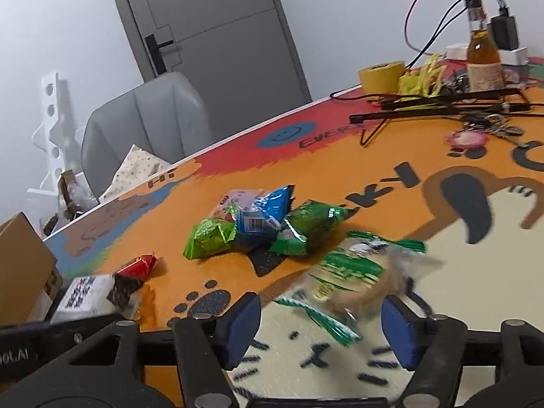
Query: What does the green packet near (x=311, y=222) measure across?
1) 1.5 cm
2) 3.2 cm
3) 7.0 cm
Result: 2
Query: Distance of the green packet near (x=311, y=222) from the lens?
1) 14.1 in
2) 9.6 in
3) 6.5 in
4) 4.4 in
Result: 2
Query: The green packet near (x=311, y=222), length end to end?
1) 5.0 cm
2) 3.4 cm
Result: 1
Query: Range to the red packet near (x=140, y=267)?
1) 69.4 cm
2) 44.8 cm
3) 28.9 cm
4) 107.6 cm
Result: 3
